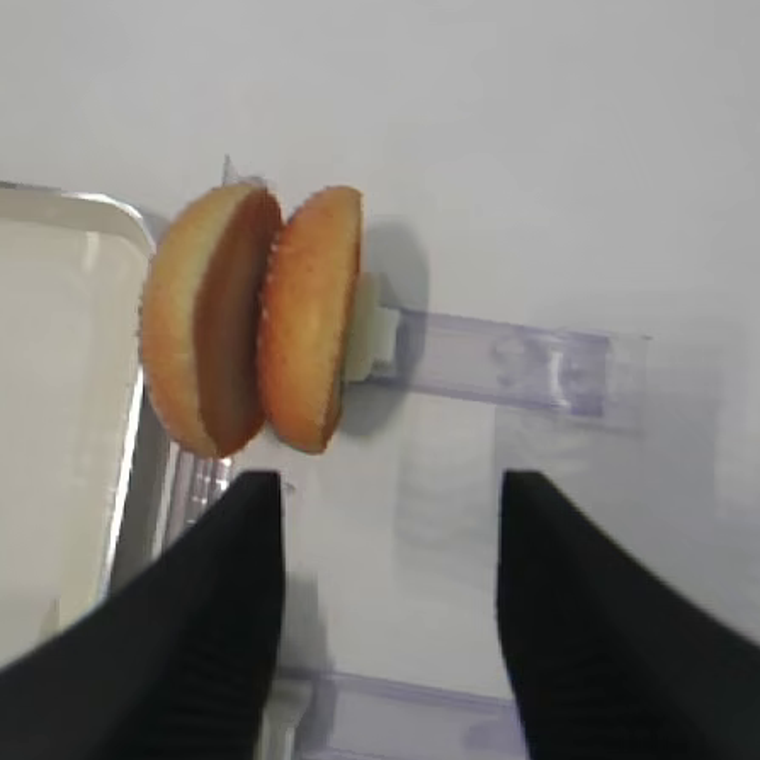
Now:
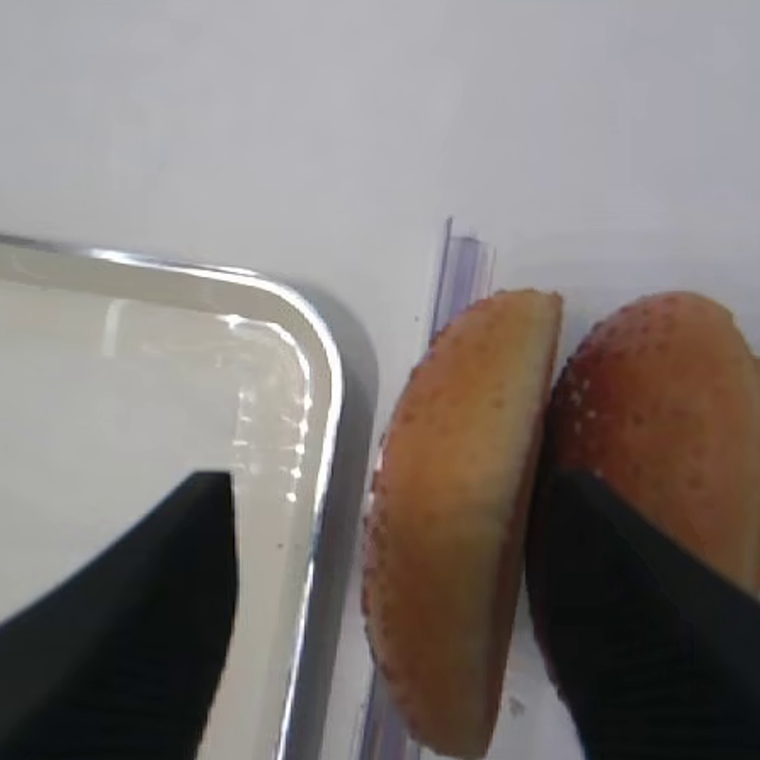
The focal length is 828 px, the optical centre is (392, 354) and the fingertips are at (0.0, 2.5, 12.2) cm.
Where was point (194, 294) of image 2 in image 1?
[71, 216]
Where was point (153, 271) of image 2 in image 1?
[42, 195]
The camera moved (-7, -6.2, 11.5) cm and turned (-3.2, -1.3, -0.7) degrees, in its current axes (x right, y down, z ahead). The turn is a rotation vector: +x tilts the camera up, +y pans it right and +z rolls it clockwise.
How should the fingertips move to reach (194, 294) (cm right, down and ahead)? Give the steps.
Match in image 1: (71, 216)
Lens distortion: small
With the camera's turn undone = (71, 216) rotated by (3.2, 1.3, 0.7) degrees = (91, 166)
Parallax in y = 166 - 294 = -128 px
Pixels from centre = 166 - 354 = -188 px
Depth = (focal length * move down - pixels from centre * move ahead) / parallax = (828 * (-6.2) - (-188) * 11.5) / (-128) = (-5133.6 - (-2162)) / (-128) = -2971.6 / (-128) = 23.2 cm
Right of the camera = (x - centre x) * depth / focal length = (194 - 392) * 23.2 / 828 = -5.5 cm
Down from the camera = (y - centre y) * depth / focal length = (294 - 354) * 23.2 / 828 = -1.7 cm
Offset = (right, down, depth) - fingertips = (-5.5, -1.7, 23.2) - (0.0, 2.5, 12.2) = (-5.5, -4.2, 11.0) cm
Between the fingers? no
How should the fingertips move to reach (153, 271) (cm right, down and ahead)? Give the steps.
Match in image 1: (42, 195)
Lens distortion: small
With the camera's turn undone = (42, 195) rotated by (3.2, 1.3, 0.7) degrees = (62, 144)
Parallax in y = 144 - 271 = -127 px
Pixels from centre = 144 - 354 = -210 px
Depth = (focal length * move down - pixels from centre * move ahead) / parallax = (828 * (-6.2) - (-210) * 11.5) / (-127) = (-5133.6 - (-2415)) / (-127) = -2718.6 / (-127) = 21.4 cm
Right of the camera = (x - centre x) * depth / focal length = (153 - 392) * 21.4 / 828 = -6.2 cm
Down from the camera = (y - centre y) * depth / focal length = (271 - 354) * 21.4 / 828 = -2.1 cm
Offset = (right, down, depth) - fingertips = (-6.2, -2.1, 21.4) - (0.0, 2.5, 12.2) = (-6.2, -4.6, 9.2) cm
Between the fingers? no
